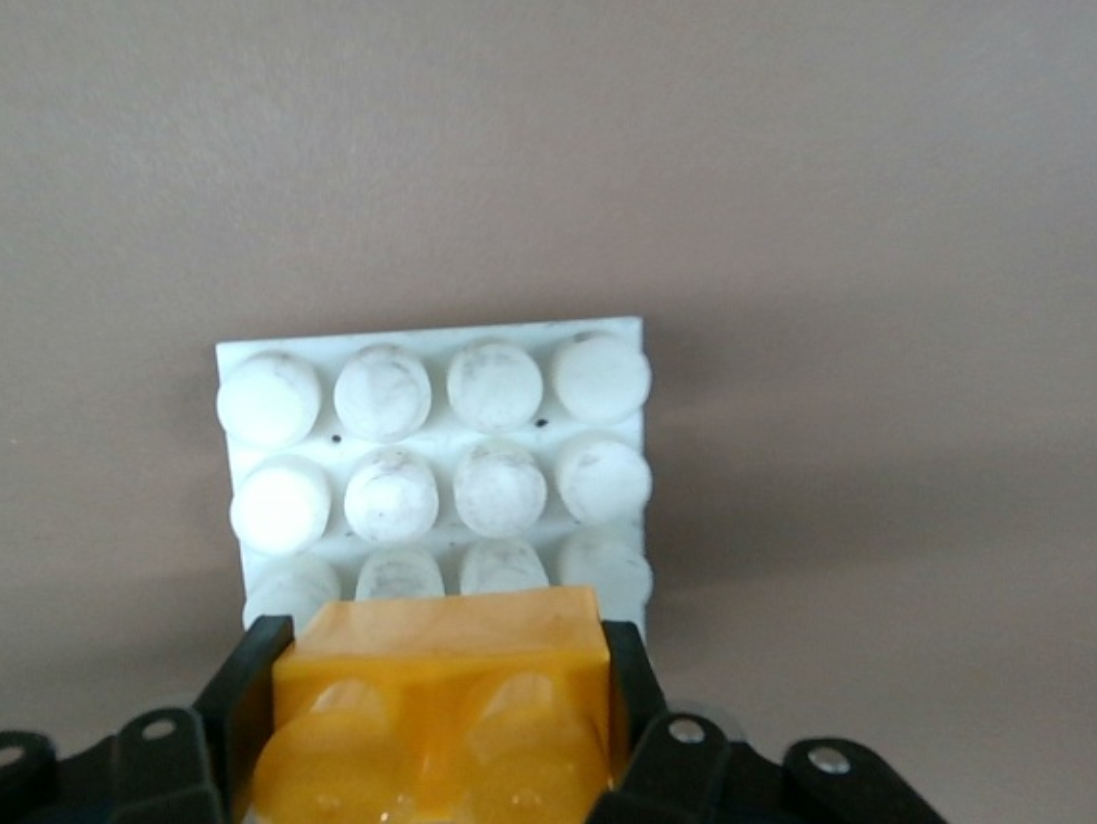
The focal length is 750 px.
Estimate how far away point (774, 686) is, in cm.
26.7
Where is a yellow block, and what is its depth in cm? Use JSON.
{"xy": [459, 709], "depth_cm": 12.9}
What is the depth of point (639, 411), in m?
0.238
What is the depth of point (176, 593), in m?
0.235
